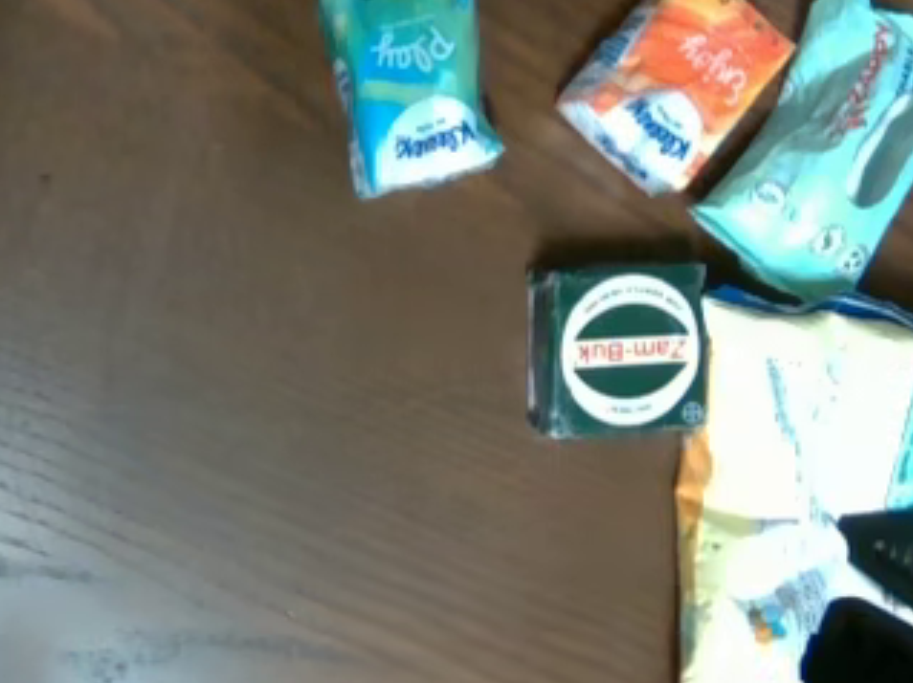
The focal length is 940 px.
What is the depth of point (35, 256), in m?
0.327
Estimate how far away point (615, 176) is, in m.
0.364
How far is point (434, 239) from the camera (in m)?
0.352
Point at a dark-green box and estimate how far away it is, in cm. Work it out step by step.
Pixel: (618, 319)
Endpoints: (532, 351), (704, 351)
Size in pixels = 704 − 532 = 172 px
Real size ≈ 6.5 cm
Depth = focal length × real size / size in pixels = 940 × 6.5 / 172 = 35.5 cm
